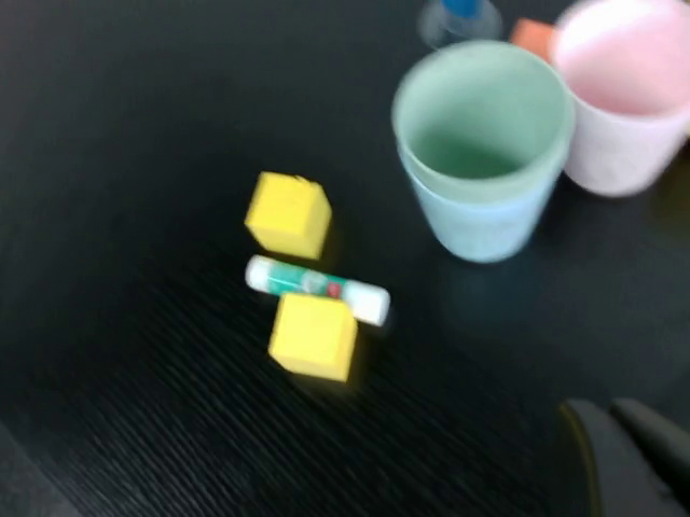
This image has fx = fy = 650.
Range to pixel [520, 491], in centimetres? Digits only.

34.0

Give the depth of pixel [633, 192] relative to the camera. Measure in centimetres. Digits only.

39.4

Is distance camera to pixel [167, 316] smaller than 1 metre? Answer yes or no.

Yes.

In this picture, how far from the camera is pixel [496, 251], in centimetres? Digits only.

37.8

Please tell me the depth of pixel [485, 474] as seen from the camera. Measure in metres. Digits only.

0.346

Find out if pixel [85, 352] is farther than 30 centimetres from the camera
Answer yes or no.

Yes.

